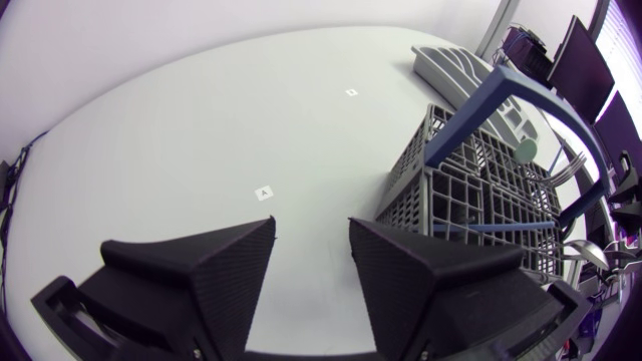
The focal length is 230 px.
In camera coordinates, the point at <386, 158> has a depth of 12.0 inches.
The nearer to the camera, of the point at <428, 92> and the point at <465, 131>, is the point at <465, 131>.
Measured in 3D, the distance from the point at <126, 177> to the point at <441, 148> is 14.3 inches.
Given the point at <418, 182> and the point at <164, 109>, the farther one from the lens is the point at <164, 109>.
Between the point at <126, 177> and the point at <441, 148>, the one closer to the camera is the point at <441, 148>.
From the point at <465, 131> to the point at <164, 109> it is 15.7 inches.
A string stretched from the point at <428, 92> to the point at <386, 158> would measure 9.1 inches.
